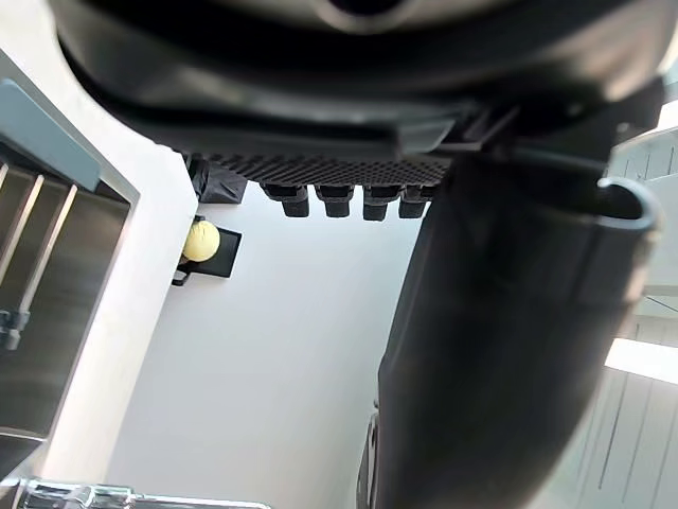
- how far away is the spot at column 476, row 416 from the spot at column 111, row 255
In centimeters, please. No need to be exact. Just the number.
= 54
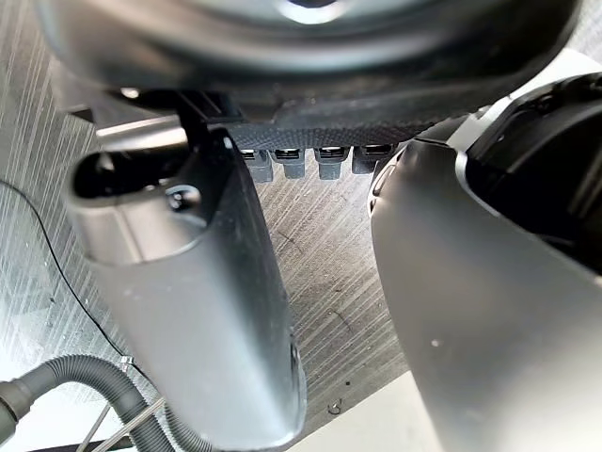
- how far away is the spot at column 562, row 426 from the spot at column 523, row 404
In centimeters, please. No need to be exact. Just the number.
= 1
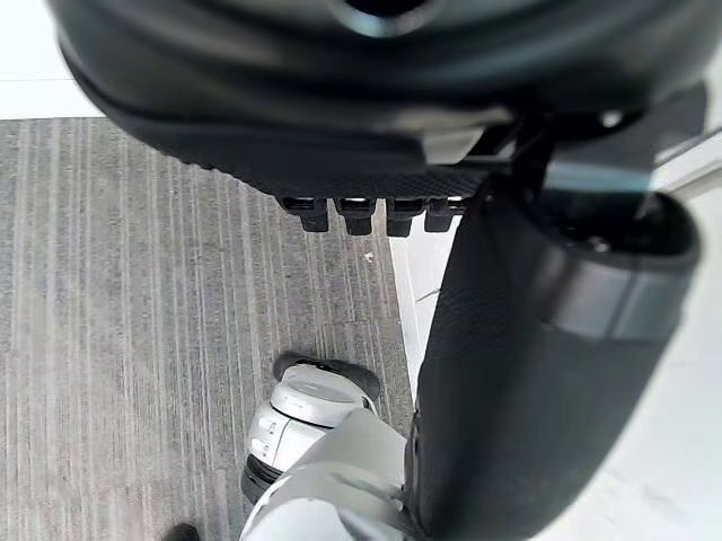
- how far away is the spot at column 405, row 511 from the spot at column 232, row 423
In centimeters, please. No need to be exact. Just the number.
= 54
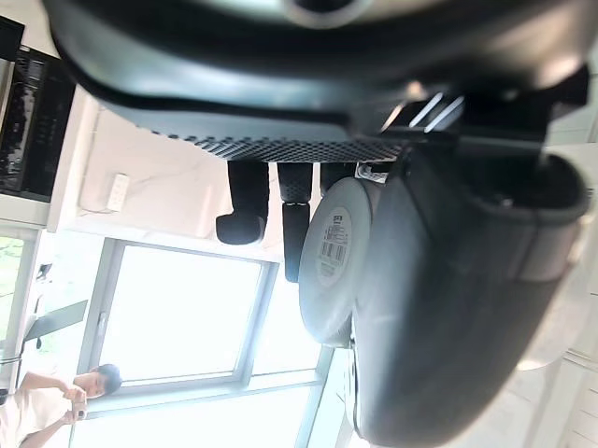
- how far away is the spot at column 243, row 174 from the spot at column 528, row 147
In centimeters, please. No need to be exact. Just the number.
= 10
